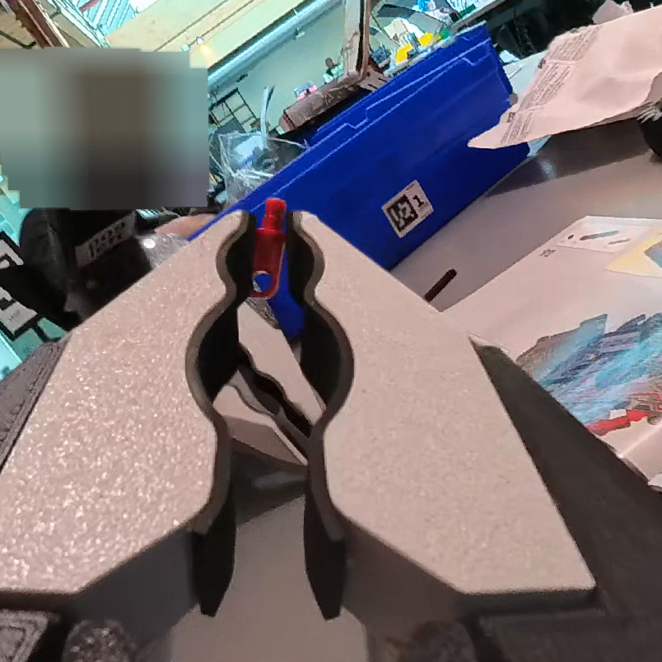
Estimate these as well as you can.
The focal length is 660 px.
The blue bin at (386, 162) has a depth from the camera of fifty-one centimetres.
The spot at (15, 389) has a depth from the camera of eight centimetres.
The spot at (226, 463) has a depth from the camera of eight centimetres.
